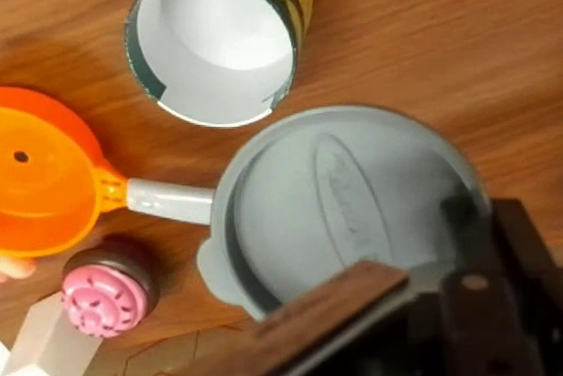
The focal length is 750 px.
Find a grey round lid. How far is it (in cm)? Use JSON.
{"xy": [338, 188], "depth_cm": 18.8}
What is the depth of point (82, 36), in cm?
33.8
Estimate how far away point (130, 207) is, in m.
0.360
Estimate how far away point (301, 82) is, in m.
0.341
